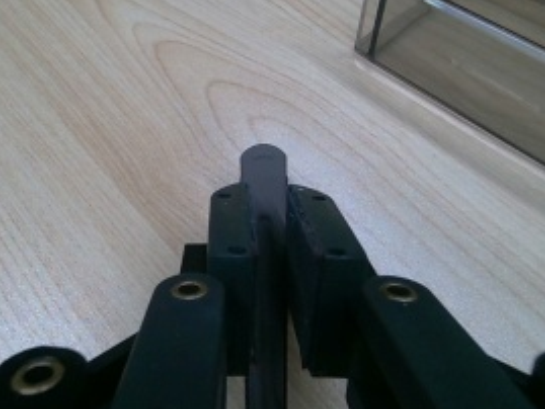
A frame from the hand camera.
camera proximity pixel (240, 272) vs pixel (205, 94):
pixel (240, 272)
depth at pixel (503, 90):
12 cm
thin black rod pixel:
(266, 173)
